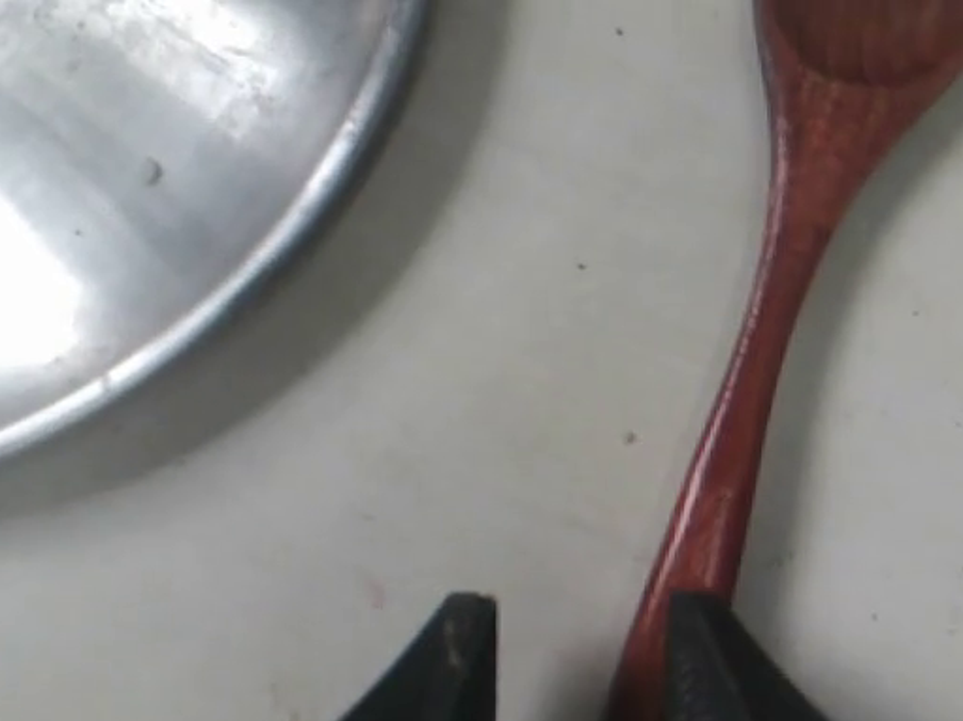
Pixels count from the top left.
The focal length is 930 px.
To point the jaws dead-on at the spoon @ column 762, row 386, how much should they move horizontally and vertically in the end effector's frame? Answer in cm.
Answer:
You'd move 2.4 centimeters right and 3.2 centimeters up.
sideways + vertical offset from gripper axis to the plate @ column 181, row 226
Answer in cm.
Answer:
You'd move 6.0 centimeters left and 4.9 centimeters up.
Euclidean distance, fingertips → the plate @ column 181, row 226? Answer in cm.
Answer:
8.7 centimeters.
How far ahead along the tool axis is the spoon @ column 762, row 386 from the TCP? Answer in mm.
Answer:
Around 16 millimeters forward.
